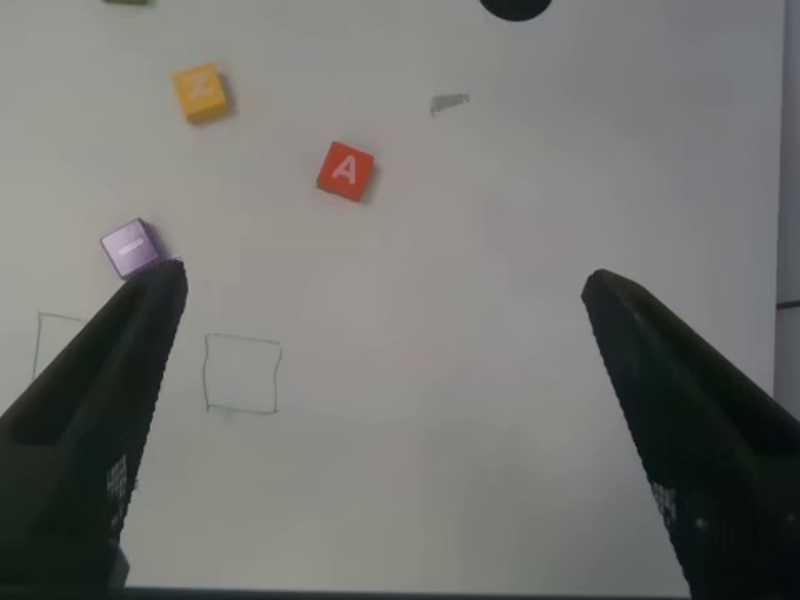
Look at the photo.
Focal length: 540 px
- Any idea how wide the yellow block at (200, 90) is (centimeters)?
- 2.8 centimetres
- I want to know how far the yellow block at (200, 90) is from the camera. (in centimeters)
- 35.5 centimetres
